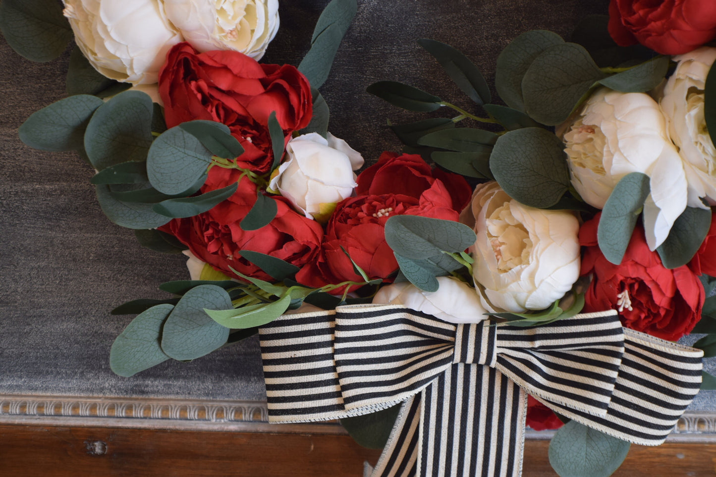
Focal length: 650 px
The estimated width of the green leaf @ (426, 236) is 2.9 centimeters.
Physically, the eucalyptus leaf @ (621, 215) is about 6.1 centimeters in length.
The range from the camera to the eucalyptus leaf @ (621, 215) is 43.1 centimeters.
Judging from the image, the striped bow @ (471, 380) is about 34.6 centimeters long.
